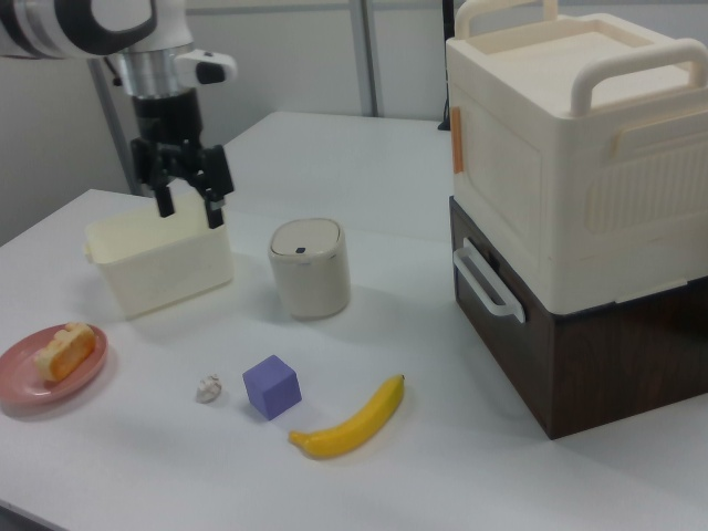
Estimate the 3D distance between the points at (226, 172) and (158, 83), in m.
0.124
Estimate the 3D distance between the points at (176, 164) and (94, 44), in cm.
18.0
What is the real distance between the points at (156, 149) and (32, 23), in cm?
21.0
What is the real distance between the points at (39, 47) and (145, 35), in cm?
10.5
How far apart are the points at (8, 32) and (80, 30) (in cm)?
9.7
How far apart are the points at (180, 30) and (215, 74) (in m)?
0.059
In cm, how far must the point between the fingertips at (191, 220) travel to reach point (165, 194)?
5.3
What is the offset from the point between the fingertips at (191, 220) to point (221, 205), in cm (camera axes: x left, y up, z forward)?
-4.6, 1.6, -4.0
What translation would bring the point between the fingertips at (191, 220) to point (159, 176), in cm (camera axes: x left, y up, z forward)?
3.5, 5.4, -2.1
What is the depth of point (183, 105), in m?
0.776
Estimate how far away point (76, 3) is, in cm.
63.3
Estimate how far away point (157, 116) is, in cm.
76.9
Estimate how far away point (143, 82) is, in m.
0.746
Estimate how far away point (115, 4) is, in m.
0.657
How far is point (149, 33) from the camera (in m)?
0.720
